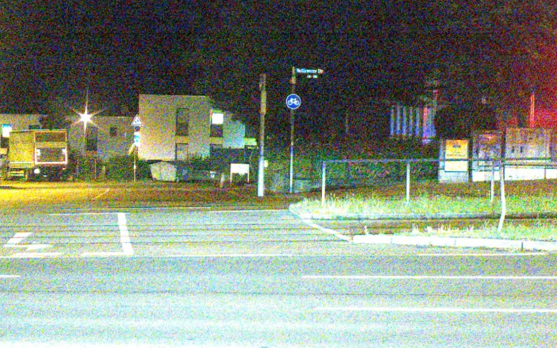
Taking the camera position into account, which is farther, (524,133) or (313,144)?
(313,144)

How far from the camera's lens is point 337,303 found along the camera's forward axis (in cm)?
1767

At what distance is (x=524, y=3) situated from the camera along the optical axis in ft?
168

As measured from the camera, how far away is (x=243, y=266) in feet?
70.9

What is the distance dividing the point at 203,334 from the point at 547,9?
37.4 m

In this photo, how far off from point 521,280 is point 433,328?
4.67m

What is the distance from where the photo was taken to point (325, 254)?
2387cm

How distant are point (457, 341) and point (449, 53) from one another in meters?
39.7

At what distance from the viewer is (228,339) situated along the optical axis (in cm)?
1470

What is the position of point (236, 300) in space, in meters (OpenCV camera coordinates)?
(-0.39, 1.16, 17.91)

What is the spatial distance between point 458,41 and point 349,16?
4983mm

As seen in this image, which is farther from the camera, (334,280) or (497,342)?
(334,280)

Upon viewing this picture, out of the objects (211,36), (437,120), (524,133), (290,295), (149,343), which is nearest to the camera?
(149,343)

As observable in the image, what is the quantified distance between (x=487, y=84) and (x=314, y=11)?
329 inches

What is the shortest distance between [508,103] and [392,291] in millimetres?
44965

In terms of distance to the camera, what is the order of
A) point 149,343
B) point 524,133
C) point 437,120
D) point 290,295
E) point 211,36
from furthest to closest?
point 211,36 → point 437,120 → point 524,133 → point 290,295 → point 149,343

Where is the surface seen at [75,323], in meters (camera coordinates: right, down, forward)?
(-1.64, 1.21, 15.72)

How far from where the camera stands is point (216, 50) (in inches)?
2987

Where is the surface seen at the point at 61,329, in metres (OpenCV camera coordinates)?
(-1.71, 1.21, 15.26)

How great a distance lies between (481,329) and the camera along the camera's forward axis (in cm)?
1572

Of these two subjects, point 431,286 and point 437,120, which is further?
point 437,120

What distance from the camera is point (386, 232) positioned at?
2862cm

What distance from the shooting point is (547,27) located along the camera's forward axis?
168ft
